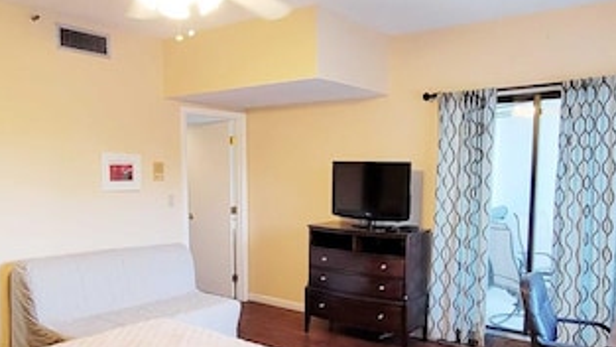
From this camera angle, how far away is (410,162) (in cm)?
433

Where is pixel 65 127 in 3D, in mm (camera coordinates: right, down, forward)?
(-1814, -331, 3913)

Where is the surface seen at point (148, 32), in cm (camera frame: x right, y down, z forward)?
(-132, -115, 440)

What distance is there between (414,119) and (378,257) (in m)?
1.23

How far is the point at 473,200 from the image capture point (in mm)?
3987

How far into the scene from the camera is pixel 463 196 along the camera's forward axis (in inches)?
158

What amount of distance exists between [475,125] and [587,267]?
1.31 m

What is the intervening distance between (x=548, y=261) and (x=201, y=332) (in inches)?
109

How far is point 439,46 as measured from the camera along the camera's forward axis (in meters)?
4.28

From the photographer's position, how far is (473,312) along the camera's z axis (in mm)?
3987

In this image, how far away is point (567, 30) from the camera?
146 inches

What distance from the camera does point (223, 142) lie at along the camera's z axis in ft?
18.1

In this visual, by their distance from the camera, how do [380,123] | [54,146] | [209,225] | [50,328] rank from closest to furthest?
[50,328] < [54,146] < [380,123] < [209,225]

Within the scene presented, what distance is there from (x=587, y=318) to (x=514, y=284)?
2.79ft

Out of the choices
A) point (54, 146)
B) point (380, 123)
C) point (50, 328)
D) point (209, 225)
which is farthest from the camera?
point (209, 225)

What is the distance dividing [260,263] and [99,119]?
2.23 metres

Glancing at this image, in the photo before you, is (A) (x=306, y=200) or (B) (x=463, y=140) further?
(A) (x=306, y=200)

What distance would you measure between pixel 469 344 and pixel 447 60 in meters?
2.30

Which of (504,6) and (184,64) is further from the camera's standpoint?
(184,64)

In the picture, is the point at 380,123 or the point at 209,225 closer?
the point at 380,123

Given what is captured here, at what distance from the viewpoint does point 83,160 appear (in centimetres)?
402

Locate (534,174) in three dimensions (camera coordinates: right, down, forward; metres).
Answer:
(1.74, 0.02, 3.92)

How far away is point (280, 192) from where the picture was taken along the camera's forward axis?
17.3 feet
